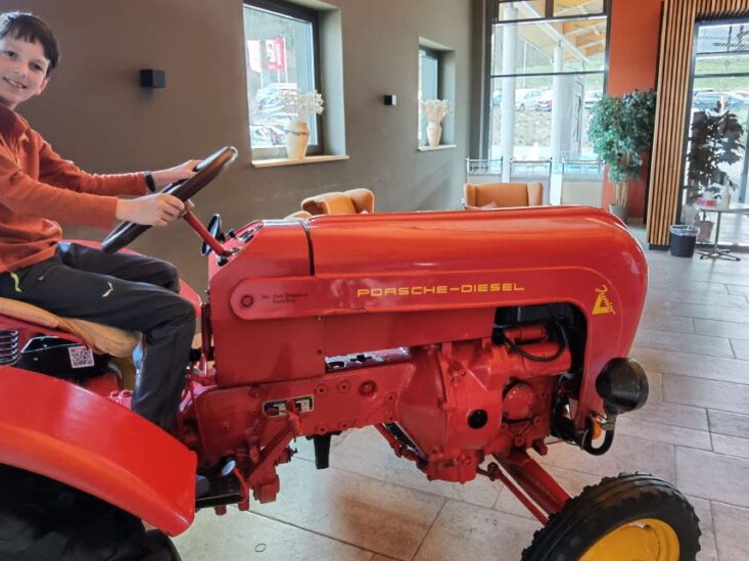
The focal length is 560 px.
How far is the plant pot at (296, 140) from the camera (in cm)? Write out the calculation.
Opposite edges: (297, 119), (297, 161)
Actual span: about 33.1 cm
Apparent span = 161 - 119 = 42 px
Depth = focal length * actual span / apparent span = 560 * 33.1 / 42 = 441.3 cm
